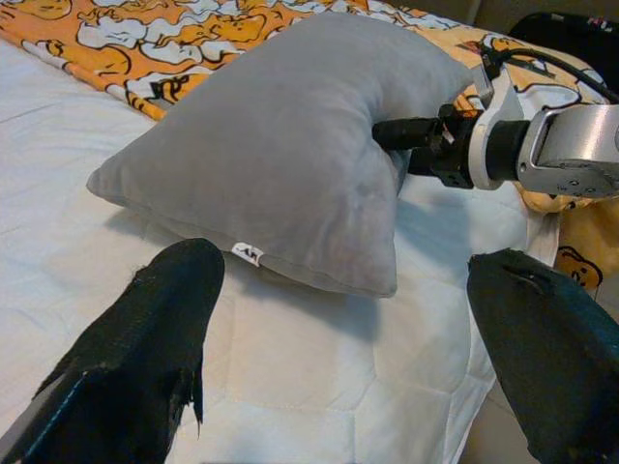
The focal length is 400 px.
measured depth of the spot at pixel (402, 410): 30.2 cm
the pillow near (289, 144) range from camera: 28.8 cm
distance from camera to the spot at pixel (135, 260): 35.4 cm
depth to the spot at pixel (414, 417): 30.4 cm
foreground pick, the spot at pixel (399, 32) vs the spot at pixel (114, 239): the spot at pixel (114, 239)
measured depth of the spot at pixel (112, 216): 39.2 cm
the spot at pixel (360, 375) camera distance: 30.3 cm
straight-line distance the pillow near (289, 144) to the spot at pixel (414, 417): 22.9 cm
